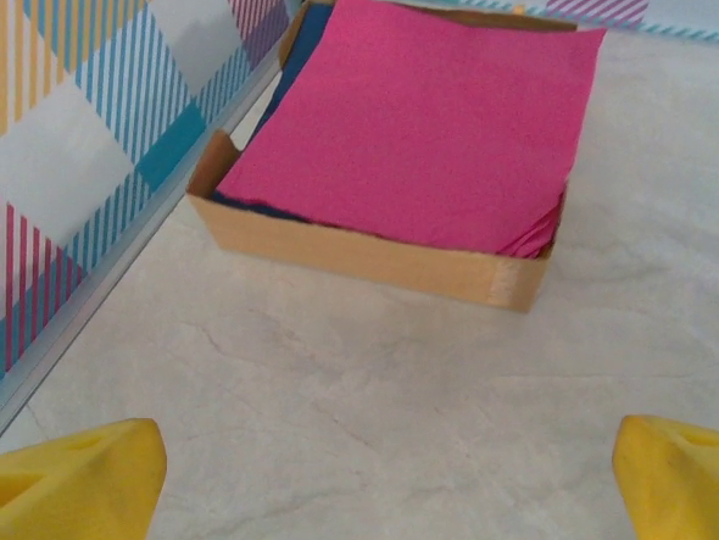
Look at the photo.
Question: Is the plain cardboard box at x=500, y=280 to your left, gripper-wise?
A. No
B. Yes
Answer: A.

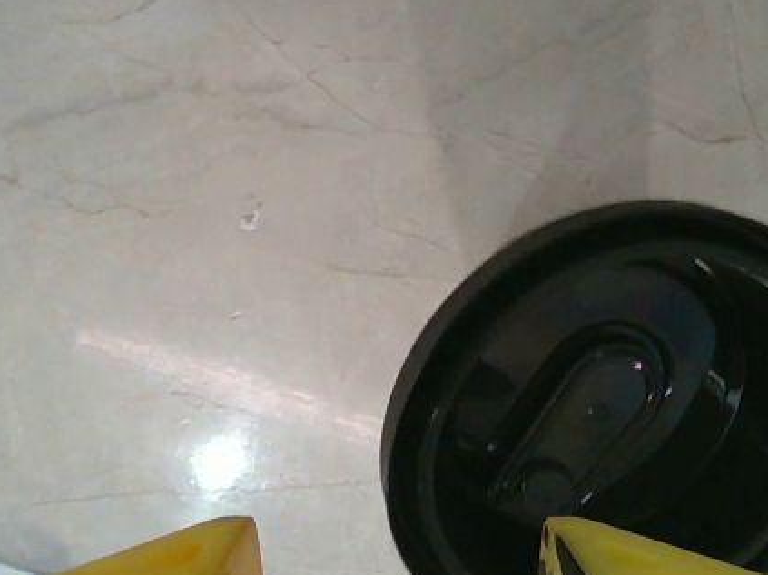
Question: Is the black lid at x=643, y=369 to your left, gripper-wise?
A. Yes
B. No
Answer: B.

